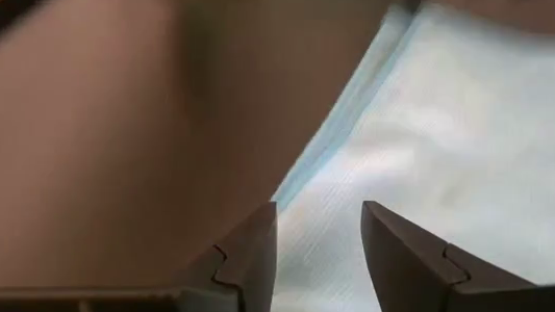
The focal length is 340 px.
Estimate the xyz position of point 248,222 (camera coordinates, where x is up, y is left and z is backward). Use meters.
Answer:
(-0.017, 0.008, -0.089)

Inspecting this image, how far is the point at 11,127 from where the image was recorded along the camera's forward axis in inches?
9.57

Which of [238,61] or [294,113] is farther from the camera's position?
[238,61]

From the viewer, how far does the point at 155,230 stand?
177mm

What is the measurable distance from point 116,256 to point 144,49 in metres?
0.17

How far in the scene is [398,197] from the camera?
167 mm

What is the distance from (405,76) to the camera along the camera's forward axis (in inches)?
8.55

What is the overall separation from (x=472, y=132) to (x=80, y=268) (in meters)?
0.22

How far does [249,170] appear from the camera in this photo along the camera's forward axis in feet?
0.63

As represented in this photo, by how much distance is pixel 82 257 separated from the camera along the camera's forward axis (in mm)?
174

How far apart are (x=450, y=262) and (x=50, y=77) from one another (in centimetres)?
31.0

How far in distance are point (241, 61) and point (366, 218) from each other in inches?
7.19

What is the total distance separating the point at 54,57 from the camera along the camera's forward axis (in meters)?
0.29

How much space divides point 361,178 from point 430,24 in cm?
14.7

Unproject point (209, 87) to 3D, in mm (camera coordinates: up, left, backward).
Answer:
(48, 47, -238)

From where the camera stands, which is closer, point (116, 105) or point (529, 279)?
point (529, 279)

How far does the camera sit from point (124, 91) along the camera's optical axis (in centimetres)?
24.9

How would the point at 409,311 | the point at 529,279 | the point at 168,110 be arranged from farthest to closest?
the point at 168,110 → the point at 529,279 → the point at 409,311

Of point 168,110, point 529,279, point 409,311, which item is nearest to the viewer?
point 409,311

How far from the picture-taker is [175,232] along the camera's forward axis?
0.574 ft

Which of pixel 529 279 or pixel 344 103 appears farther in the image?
pixel 344 103

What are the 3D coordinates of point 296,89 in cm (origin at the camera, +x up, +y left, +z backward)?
(4.4, -1.3, -22.4)

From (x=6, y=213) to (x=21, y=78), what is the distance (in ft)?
0.44
